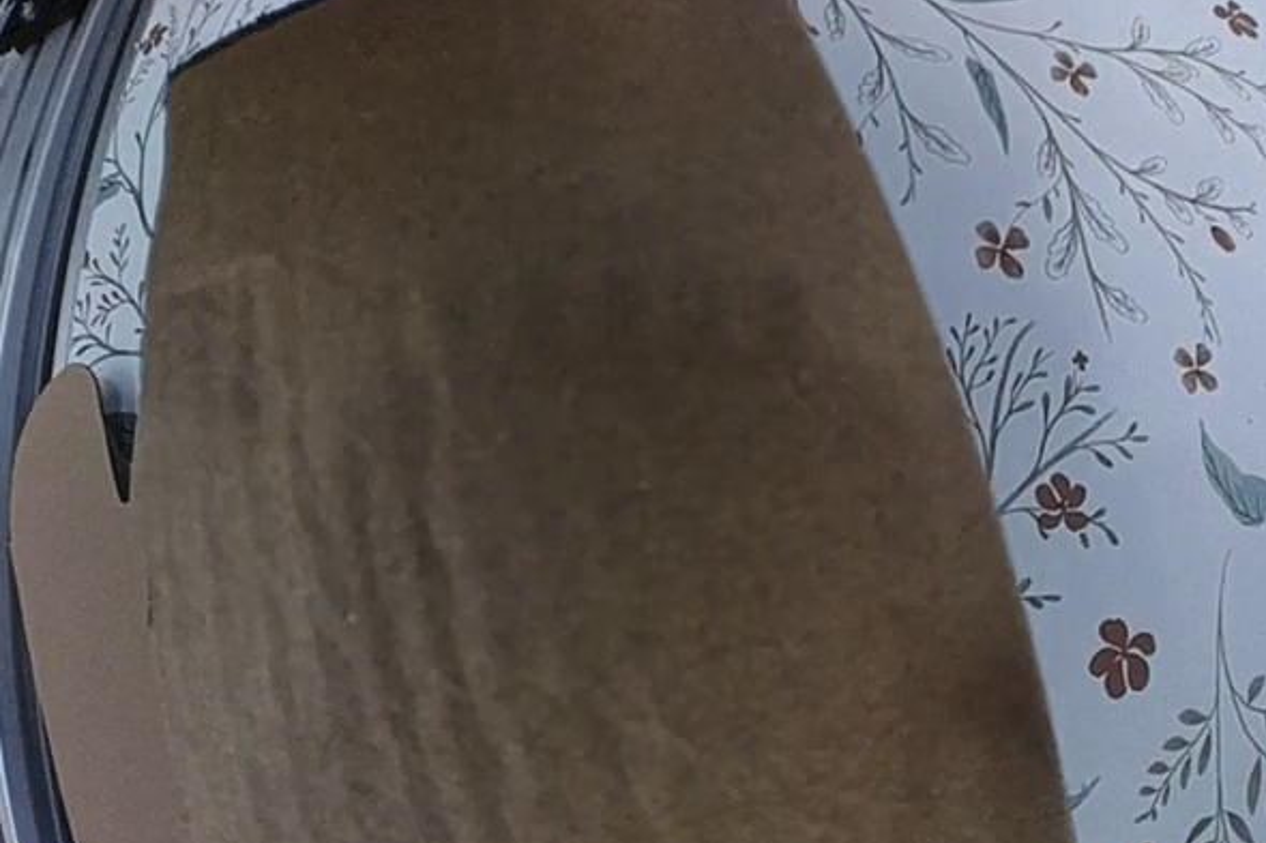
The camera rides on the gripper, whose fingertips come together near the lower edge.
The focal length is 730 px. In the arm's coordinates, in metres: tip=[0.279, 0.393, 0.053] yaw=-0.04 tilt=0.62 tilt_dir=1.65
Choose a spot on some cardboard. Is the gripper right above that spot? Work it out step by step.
Cardboard: at (78, 554)
Going straight down, the gripper lands at: (718, 764)
Gap right in the image ≈ -0.172 m
Gap up in the image ≈ 0.040 m
Image right, in the arm's axes = (cos(yaw), sin(yaw)) = (cos(-0.04), sin(-0.04)) = (0.999, -0.040)
Image up, in the arm's axes = (-sin(yaw), cos(yaw)) = (0.040, 0.999)
Move = gap right × image right + gap up × image up = -0.172 × (0.999, -0.040) + 0.040 × (0.040, 0.999) = (-0.170, 0.047) m
New position = tip + move = (0.279, 0.393) + (-0.170, 0.047) = (0.109, 0.440) m
Distance to move = √((-0.170)² + 0.047²) = 0.176 m
Lined up (within 0.02 m)? 0.176 ≥ 0.02, so no
